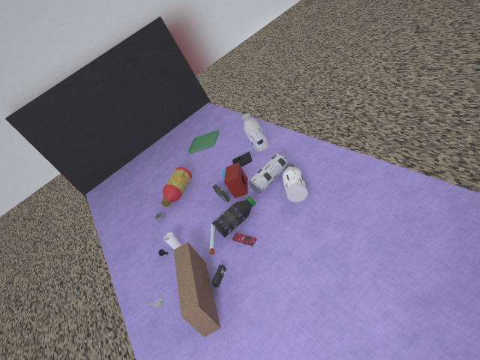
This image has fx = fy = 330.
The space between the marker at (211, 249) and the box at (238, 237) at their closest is 6 cm.
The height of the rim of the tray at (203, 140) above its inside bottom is 1 cm.
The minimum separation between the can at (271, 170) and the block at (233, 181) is 2 cm.
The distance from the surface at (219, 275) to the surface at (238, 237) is 12 cm.
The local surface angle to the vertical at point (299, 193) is 0°.
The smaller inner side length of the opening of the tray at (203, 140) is 11 cm.
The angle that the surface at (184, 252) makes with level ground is 2°.
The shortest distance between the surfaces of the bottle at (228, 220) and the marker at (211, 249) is 1 cm.
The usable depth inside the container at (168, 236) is 5 cm.
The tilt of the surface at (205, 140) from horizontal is 1°.
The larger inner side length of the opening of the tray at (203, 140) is 13 cm.
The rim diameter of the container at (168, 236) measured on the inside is 3 cm.
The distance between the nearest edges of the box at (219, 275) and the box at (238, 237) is 8 cm.
